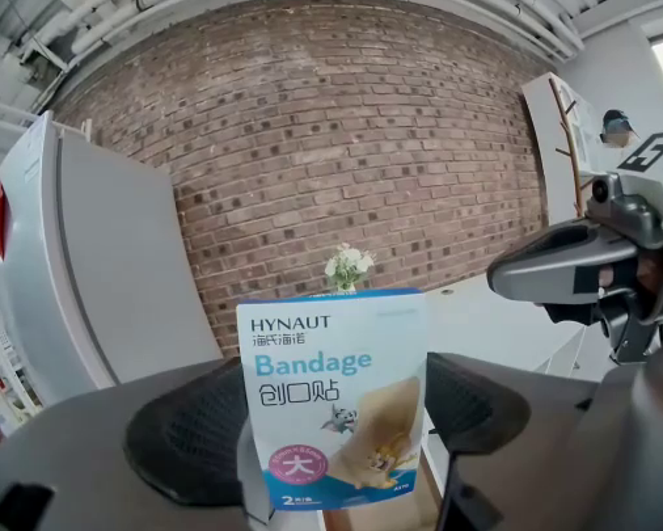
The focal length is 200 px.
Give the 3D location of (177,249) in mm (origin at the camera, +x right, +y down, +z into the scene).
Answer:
(-712, -69, 791)

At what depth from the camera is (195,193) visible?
29.89 inches

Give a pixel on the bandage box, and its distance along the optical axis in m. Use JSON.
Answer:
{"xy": [332, 371], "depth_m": 0.072}

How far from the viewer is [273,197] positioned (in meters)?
0.807

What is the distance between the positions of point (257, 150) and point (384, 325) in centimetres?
93.2

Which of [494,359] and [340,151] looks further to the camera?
[340,151]

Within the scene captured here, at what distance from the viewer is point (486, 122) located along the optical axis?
86.5 cm

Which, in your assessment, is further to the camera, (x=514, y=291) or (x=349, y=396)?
(x=514, y=291)

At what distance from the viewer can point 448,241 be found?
0.945 meters

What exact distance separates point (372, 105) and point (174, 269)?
3.913 ft

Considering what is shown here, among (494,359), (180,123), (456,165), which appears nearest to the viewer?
(494,359)

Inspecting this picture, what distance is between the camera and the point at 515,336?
0.473 metres

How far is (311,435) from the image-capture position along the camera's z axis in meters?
0.069

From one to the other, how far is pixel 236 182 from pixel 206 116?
38.3 cm

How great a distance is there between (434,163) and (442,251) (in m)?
0.462

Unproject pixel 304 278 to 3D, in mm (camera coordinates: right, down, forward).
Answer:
(-121, 59, 881)

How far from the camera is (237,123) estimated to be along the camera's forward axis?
2.393ft

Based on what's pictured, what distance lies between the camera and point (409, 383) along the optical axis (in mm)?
75
